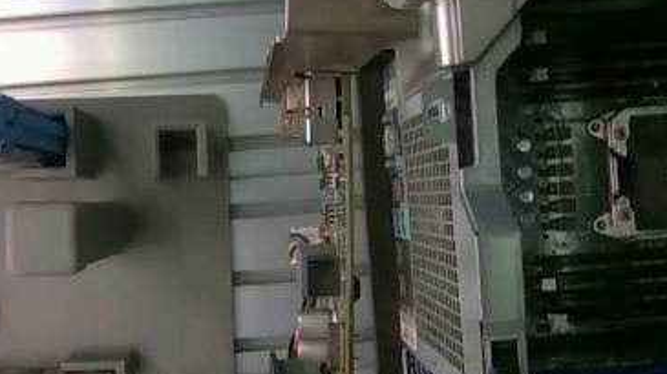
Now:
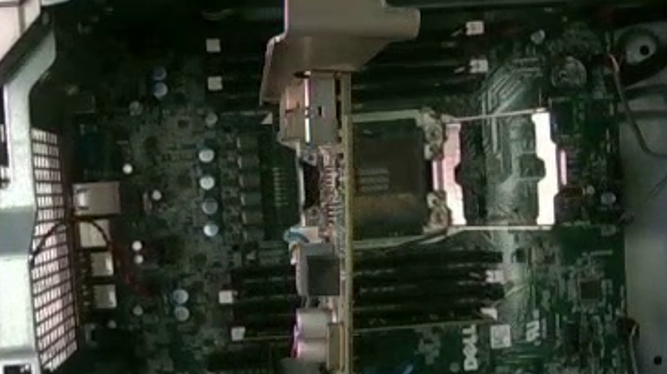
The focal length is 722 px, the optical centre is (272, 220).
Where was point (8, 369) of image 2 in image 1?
[495, 344]
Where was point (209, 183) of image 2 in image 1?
[526, 173]
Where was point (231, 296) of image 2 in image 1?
[554, 283]
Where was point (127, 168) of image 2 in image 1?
hidden
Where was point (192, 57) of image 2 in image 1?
hidden
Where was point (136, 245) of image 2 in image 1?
hidden
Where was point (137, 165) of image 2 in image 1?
hidden
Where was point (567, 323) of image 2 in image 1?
out of view
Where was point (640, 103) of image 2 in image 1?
out of view
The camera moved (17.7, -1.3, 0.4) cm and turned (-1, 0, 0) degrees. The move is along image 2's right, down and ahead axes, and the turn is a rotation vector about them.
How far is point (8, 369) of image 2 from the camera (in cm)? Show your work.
In image 1: (495, 344)
Lens distortion: small
With the camera's turn undone = (495, 344) rotated by (1, 0, 0) degrees = (494, 331)
Disparity in x = 494 - 8 = 486 px
Pixels from centre = 494 - 272 = 222 px
Depth = (focal length · move right - pixels from centre · move ahead) / disparity = (722 · 17.7 - 222 · 0.4) / 486 = (12779.4 - 88.8) / 486 = 12690.6 / 486 = 26.1 cm
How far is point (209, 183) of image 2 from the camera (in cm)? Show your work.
In image 1: (526, 173)
Lens distortion: small
With the camera's turn undone = (526, 173) rotated by (1, 0, 0) degrees = (526, 160)
Disparity in x = 526 - 209 = 317 px
Pixels from centre = 526 - 272 = 254 px
Depth = (focal length · move right - pixels from centre · move ahead) / disparity = (722 · 17.7 - 254 · 0.4) / 317 = (12779.4 - 101.6) / 317 = 12677.8 / 317 = 40.0 cm
